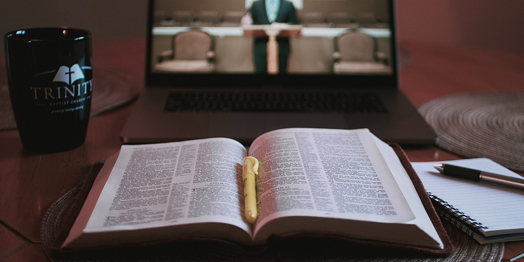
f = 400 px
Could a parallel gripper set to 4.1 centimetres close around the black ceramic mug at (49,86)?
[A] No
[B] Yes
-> A
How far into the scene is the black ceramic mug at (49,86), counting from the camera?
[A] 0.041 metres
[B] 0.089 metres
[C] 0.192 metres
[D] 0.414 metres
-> D
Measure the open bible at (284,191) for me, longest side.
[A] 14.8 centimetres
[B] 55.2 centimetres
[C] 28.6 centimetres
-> C
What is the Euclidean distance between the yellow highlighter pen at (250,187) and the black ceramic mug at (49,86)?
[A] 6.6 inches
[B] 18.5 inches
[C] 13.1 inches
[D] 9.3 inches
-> D
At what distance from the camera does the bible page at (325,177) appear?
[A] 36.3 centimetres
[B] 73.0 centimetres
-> A
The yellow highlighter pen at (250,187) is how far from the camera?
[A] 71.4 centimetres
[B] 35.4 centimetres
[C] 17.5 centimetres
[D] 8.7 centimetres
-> B
